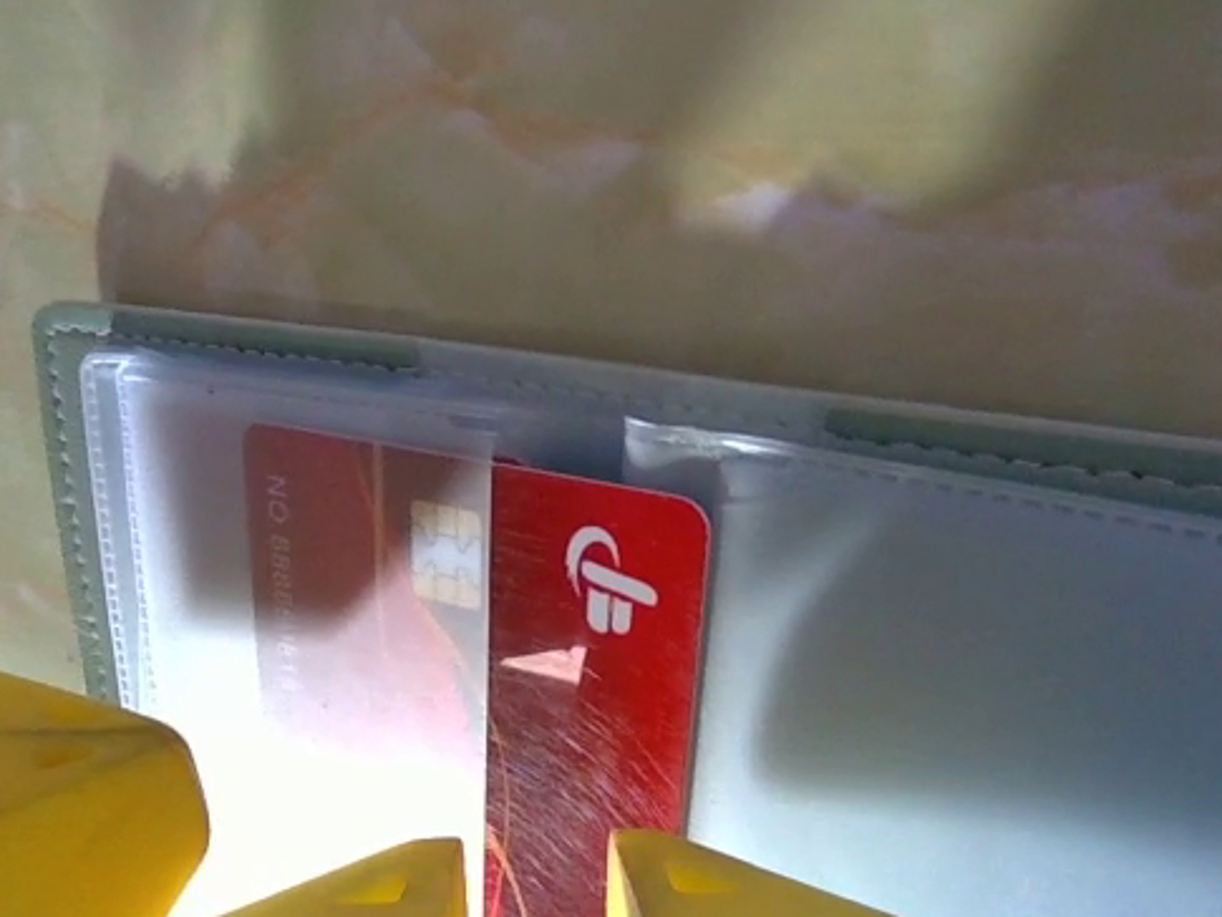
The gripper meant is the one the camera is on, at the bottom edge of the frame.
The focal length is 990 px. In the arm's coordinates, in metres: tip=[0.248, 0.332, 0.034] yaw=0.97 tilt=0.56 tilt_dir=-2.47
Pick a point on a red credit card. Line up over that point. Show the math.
Red credit card: at (598, 565)
Where the gripper would land: (601, 809)
Offset right in the image ≈ 0.000 m
Offset up in the image ≈ 0.028 m
Image right, in the arm's axes = (cos(yaw), sin(yaw)) = (cos(0.97), sin(0.97)) = (0.565, 0.825)
Image up, in the arm's axes = (-sin(yaw), cos(yaw)) = (-0.825, 0.565)
Move = offset right × image right + offset up × image up = 0.000 × (0.565, 0.825) + 0.028 × (-0.825, 0.565) = (-0.023, 0.016) m
Goal = tip + move = (0.248, 0.332) + (-0.023, 0.016) = (0.225, 0.348) m
Length of the move = √((-0.023)² + 0.016²) = 0.028 m
Already lined up (within 0.02 m)? 0.028 ≥ 0.02, so no
